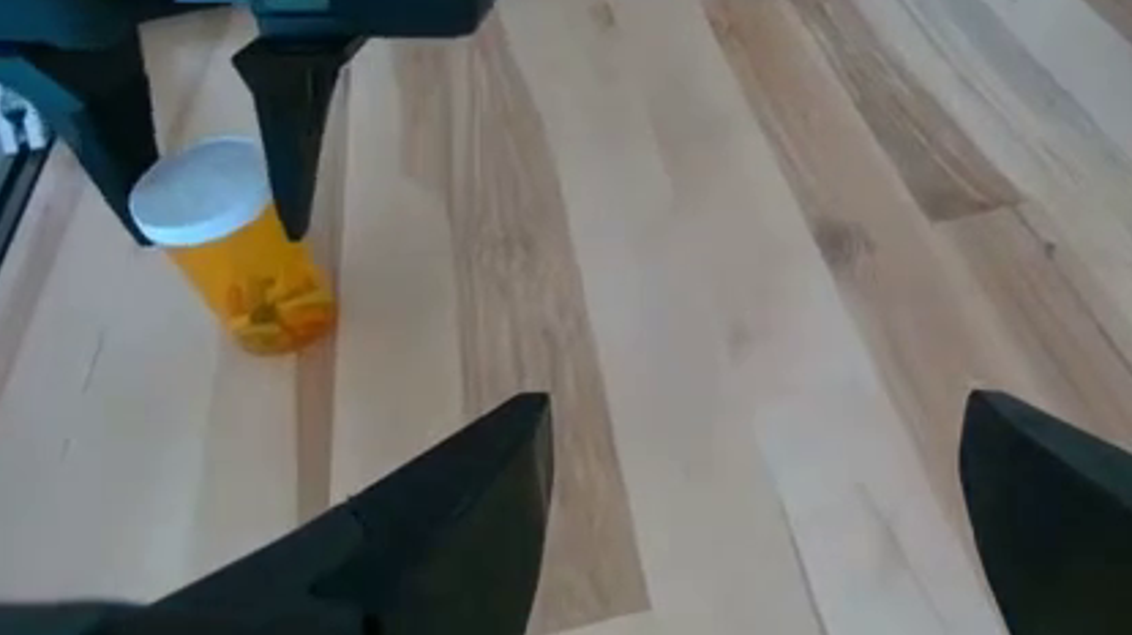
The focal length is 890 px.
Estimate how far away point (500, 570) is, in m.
0.084
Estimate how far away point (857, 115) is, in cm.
37.9
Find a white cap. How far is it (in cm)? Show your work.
Pixel: (197, 194)
Edge pixels: (136, 219), (263, 170)
Size in pixels = √((263 − 136)² + (219 − 170)²) = 136 px
True size ≈ 4.0 cm
Distance = focal length × true size / size in pixels = 890 × 4.0 / 136 = 26.2 cm
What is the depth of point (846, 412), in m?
0.278
